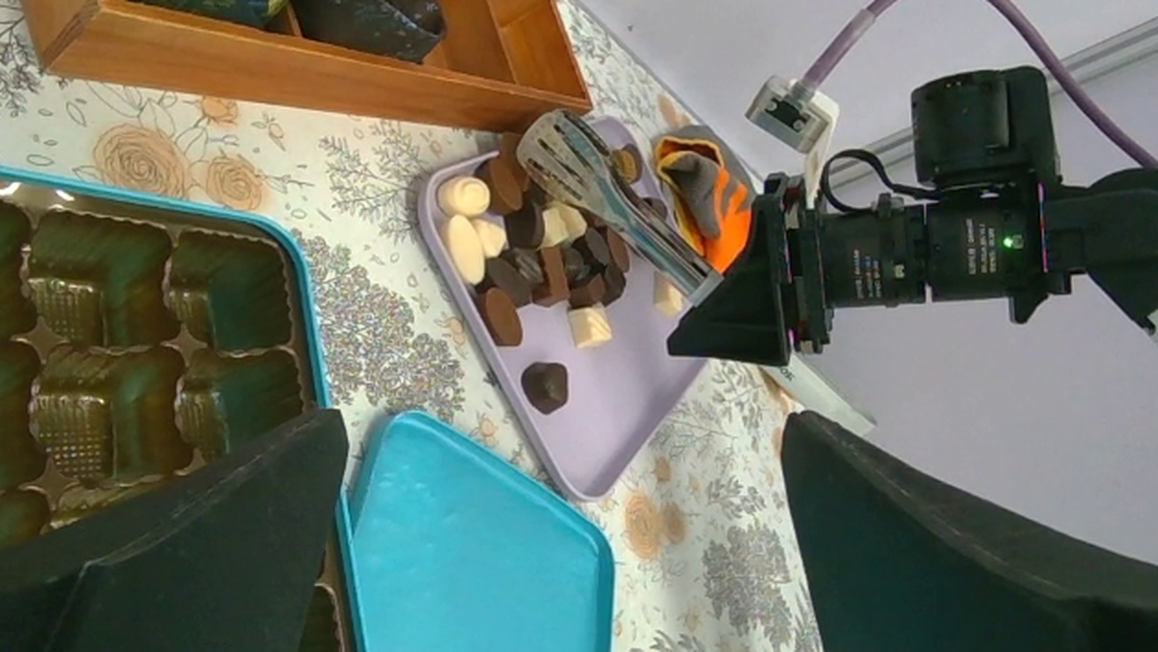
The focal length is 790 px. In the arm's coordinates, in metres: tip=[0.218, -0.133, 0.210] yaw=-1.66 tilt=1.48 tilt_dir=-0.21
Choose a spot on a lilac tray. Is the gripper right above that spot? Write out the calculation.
Lilac tray: pixel (628, 384)
Where the gripper would land: (95, 589)
Gap right in the image ≈ 0.312 m
Gap up in the image ≈ 0.203 m
Image right, in the arm's axes = (cos(yaw), sin(yaw)) = (cos(-1.66), sin(-1.66)) = (-0.089, -0.996)
Image up, in the arm's axes = (-sin(yaw), cos(yaw)) = (0.996, -0.089)
Move = gap right × image right + gap up × image up = 0.312 × (-0.089, -0.996) + 0.203 × (0.996, -0.089) = (0.174, -0.329) m
Goal = tip + move = (0.218, -0.133) + (0.174, -0.329) = (0.392, -0.462) m
Length of the move = √(0.174² + (-0.329)²) = 0.372 m
Lined up (within 0.02 m)? 0.372 ≥ 0.02, so no
